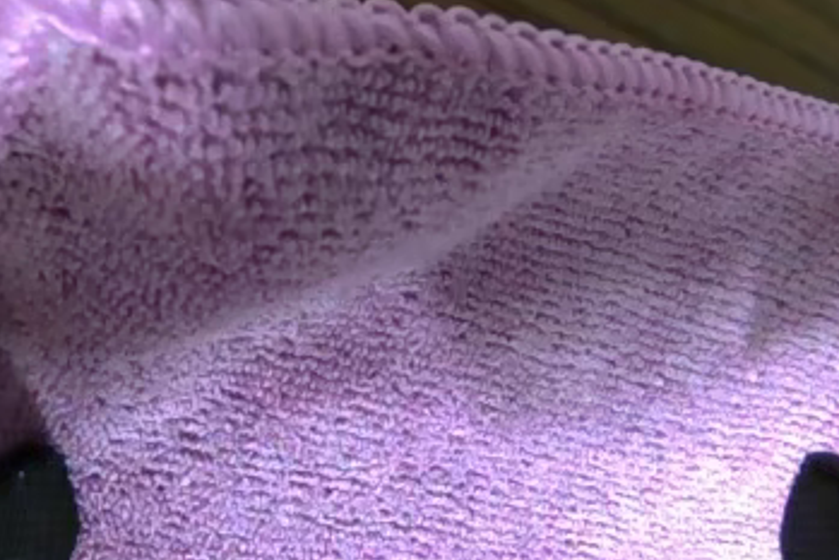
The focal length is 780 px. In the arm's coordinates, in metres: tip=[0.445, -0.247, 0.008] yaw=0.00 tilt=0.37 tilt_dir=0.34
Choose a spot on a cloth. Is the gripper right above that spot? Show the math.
Cloth: pixel (431, 287)
Spot straight below the gripper: (383, 436)
Error right in the picture ≈ 0.007 m
Error up in the picture ≈ 0.022 m
Picture right, in the arm's axes = (cos(yaw), sin(yaw)) = (cos(0.00), sin(0.00)) = (1.000, 0.000)
Picture up, in the arm's axes = (-sin(yaw), cos(yaw)) = (0.000, 1.000)
Move = error right × picture right + error up × picture up = 0.007 × (1.000, 0.000) + 0.022 × (0.000, 1.000) = (0.007, 0.022) m
Target = tip + move = (0.445, -0.247) + (0.007, 0.022) = (0.452, -0.225) m
Distance to move = √(0.007² + 0.022²) = 0.023 m
Lined up (within 0.02 m)? 0.023 ≥ 0.02, so no
